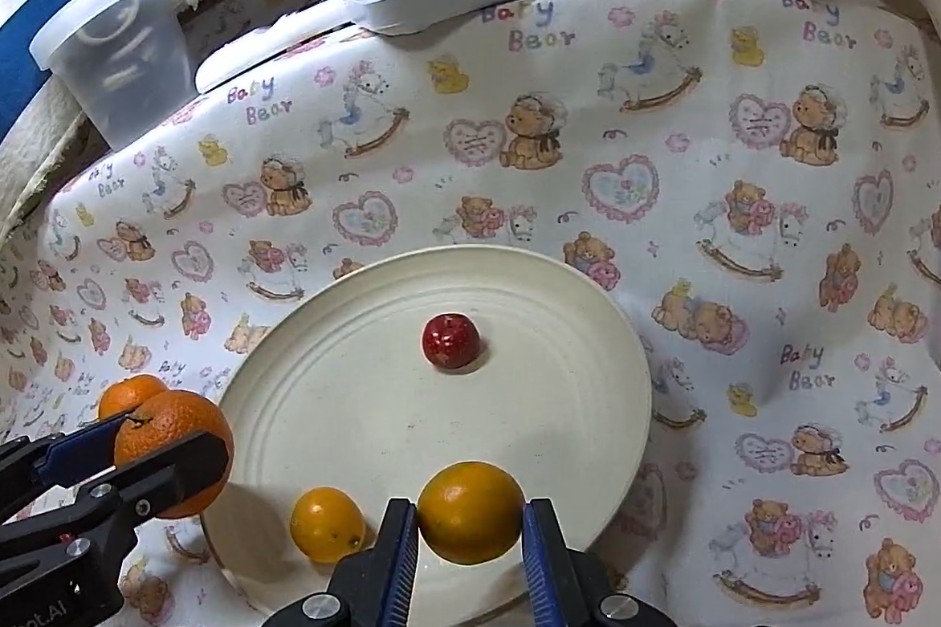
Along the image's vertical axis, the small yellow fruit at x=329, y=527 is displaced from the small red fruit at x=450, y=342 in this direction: down.
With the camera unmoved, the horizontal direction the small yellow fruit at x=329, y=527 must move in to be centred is right.
